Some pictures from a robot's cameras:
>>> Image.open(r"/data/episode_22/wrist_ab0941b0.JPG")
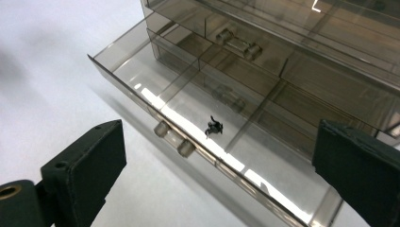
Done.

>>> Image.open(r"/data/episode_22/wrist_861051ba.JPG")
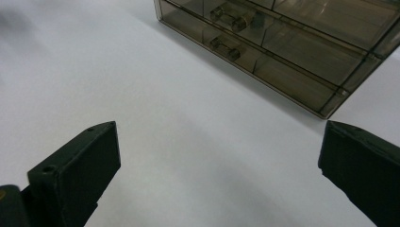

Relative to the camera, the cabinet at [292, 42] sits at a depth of 16 centimetres.
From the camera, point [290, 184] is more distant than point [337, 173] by 8 centimetres.
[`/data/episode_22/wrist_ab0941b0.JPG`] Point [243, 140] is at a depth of 20 centimetres.
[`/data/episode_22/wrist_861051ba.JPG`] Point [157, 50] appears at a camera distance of 24 centimetres.
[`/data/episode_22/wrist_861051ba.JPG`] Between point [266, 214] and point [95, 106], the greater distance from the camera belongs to point [95, 106].
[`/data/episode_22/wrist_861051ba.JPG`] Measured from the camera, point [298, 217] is 14 centimetres away.
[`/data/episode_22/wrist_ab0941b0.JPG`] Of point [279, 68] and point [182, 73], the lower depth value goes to point [279, 68].
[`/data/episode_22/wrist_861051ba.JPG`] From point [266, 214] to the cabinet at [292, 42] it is 13 centimetres.
